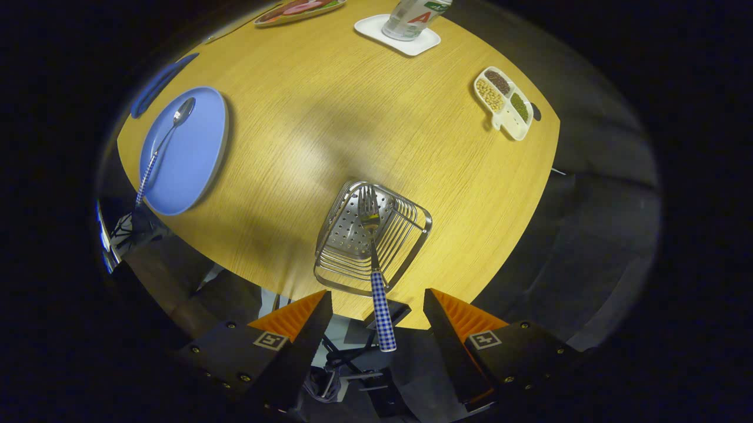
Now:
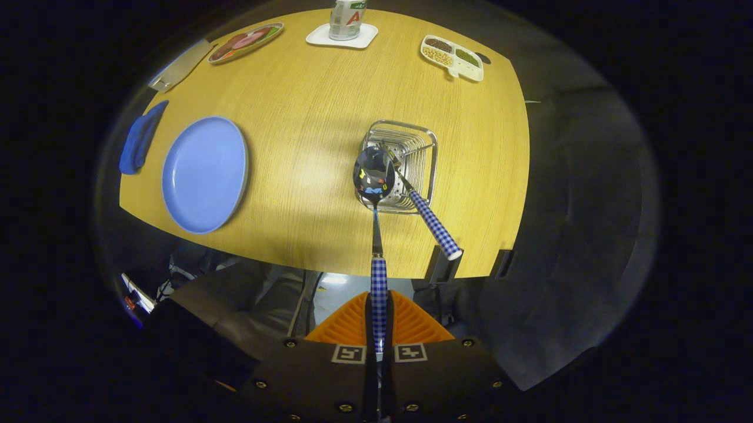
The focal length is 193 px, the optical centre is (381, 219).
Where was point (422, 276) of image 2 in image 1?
[362, 319]
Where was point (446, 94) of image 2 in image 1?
[474, 146]
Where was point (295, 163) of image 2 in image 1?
[266, 175]
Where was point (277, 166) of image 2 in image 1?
[247, 171]
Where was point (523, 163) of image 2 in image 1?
[513, 241]
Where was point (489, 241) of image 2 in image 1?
hidden
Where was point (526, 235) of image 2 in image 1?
[479, 306]
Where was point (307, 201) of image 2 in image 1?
[264, 222]
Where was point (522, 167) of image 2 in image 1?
[509, 244]
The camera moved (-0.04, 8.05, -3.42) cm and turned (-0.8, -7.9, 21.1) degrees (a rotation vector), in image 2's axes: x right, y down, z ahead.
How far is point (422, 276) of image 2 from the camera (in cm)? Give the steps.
Match in image 1: (362, 319)
Lens distortion: too large to triangulate
Depth by eye ≈ 34.1 cm
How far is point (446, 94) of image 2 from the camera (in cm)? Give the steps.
Match in image 1: (474, 146)
Lens distortion: too large to triangulate
Depth by eye ≈ 26.6 cm
